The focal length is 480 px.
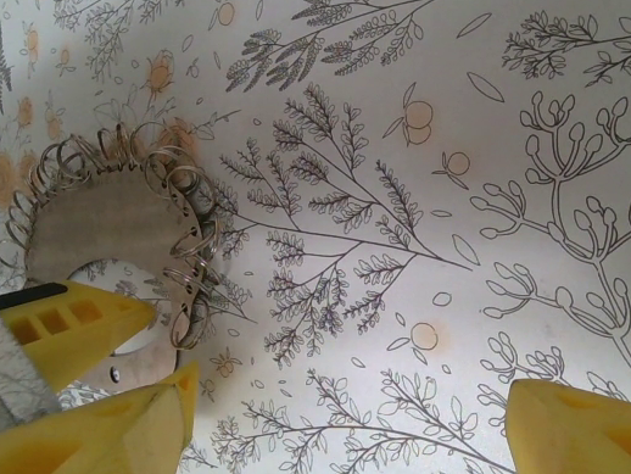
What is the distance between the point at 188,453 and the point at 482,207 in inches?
7.01

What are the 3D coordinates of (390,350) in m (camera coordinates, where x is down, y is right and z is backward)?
(0.037, 0.025, -0.158)

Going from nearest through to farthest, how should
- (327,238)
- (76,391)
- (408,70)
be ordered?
1. (408,70)
2. (327,238)
3. (76,391)

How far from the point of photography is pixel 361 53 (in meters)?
0.157

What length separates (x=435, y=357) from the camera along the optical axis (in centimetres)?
14.8

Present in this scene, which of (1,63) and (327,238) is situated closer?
(327,238)

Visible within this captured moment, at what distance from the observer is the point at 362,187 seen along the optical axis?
6.31 inches

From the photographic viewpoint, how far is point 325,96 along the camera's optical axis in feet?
0.546

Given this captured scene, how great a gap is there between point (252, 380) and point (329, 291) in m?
0.056

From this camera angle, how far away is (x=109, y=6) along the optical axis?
244mm

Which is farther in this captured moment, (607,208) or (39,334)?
(39,334)

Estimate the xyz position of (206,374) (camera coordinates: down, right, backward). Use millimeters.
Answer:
(61, -48, -215)

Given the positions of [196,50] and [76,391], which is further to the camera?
[76,391]

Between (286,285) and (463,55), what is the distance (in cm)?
10.2

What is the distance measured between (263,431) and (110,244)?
128 mm

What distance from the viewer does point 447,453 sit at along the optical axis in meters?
0.148

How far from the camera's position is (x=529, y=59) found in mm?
125

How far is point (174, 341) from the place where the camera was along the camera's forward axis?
8.87 inches

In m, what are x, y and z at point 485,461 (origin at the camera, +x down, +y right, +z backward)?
(0.067, 0.051, -0.141)

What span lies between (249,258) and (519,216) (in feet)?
0.349

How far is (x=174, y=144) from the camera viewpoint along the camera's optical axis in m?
0.218

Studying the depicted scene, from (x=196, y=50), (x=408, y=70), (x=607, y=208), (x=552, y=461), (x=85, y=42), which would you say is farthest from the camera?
(x=85, y=42)
